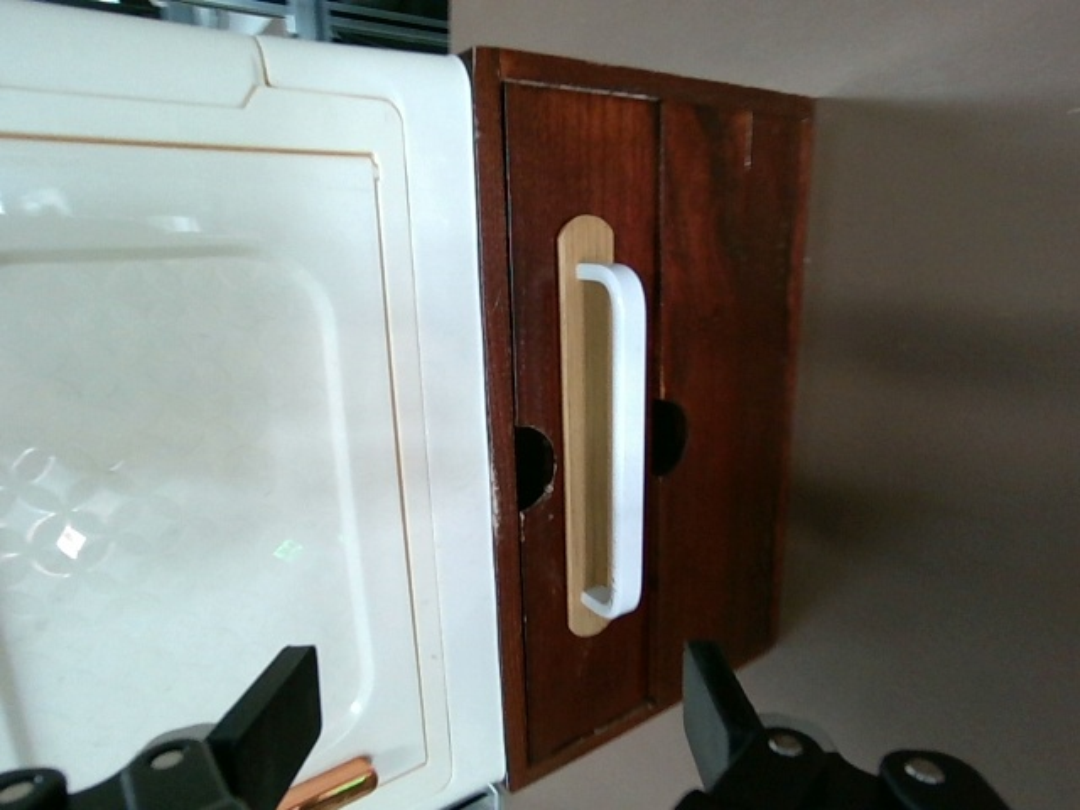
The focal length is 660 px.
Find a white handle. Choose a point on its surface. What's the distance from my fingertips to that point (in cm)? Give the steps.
Where the fingertips would meet: at (496, 624), depth ≈ 16.3 cm
White handle: at (613, 599), depth ≈ 31.5 cm
Forward = object depth - fingertip depth = 31.5 - 16.3 = 15.2 cm
Right of the fingertips ≈ 4.5 cm
Down from the fingertips ≈ 3.7 cm
Total distance = √(forward² + right² + down²) = √(15.2² + 4.5² + 3.7²) = 16.3 cm
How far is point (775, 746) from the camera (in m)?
0.103
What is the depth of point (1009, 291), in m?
0.287
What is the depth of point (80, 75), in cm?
18.5
